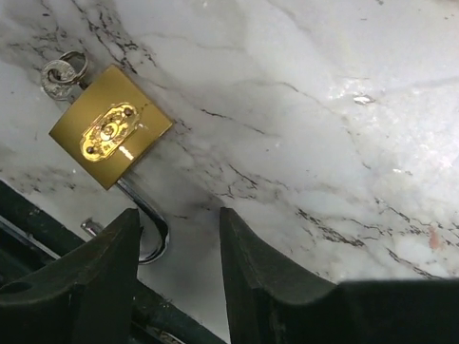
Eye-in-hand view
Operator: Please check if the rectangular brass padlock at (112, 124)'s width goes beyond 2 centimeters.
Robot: Yes.
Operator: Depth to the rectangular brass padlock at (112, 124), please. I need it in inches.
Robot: 5.3 inches.
